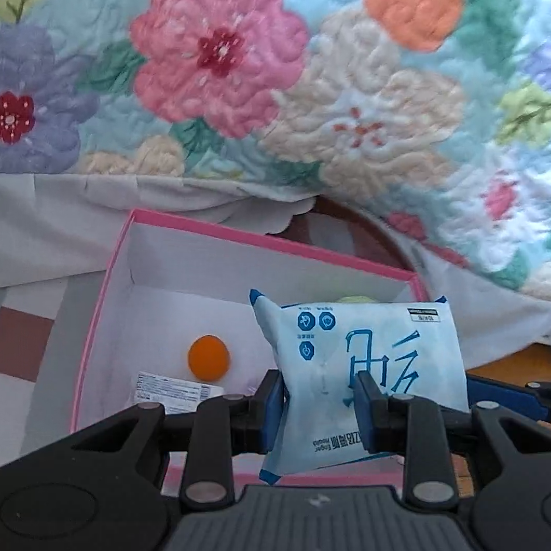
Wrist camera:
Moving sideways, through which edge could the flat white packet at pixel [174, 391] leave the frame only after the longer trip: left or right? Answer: Right.
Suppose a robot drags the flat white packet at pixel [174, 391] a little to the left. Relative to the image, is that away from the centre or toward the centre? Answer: Away from the centre.
